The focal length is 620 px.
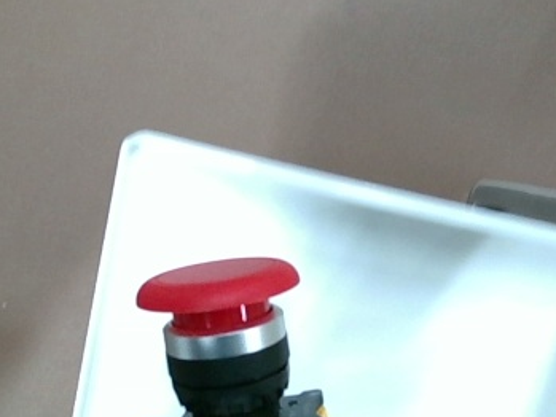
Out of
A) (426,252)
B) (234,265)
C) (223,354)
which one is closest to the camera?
(223,354)

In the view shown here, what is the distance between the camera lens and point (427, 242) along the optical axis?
0.298 metres

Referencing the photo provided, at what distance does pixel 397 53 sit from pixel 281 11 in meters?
0.072

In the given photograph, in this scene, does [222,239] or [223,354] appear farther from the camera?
[222,239]

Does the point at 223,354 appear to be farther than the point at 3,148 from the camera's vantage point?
No

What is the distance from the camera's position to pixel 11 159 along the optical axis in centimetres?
37.6

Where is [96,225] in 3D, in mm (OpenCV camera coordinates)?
(-112, 10, 381)

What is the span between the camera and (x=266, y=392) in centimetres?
14.8

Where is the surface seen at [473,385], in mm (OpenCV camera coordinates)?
(97, 88, 301)

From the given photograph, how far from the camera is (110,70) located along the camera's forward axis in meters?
0.369

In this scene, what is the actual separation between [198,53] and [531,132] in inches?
8.06

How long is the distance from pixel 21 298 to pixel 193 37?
194 millimetres

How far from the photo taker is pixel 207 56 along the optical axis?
0.368m

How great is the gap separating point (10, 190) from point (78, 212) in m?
0.044

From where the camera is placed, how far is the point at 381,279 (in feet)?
0.995

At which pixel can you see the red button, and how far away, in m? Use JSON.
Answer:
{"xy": [220, 320], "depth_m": 0.148}

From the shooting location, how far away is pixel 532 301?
0.946 feet

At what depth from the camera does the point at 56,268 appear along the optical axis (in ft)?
1.261

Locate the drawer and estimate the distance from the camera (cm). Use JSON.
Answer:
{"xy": [408, 320], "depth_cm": 30.2}
